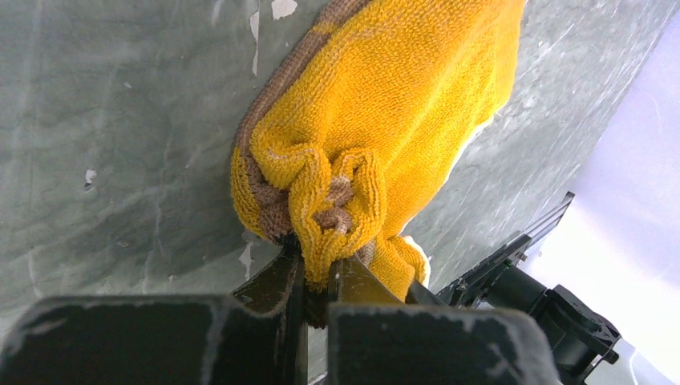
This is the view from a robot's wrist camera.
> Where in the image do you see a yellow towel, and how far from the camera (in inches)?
385,120, 5.4 inches
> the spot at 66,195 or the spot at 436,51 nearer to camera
spot at 66,195
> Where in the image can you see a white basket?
Not in view
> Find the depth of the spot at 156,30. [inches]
3.4
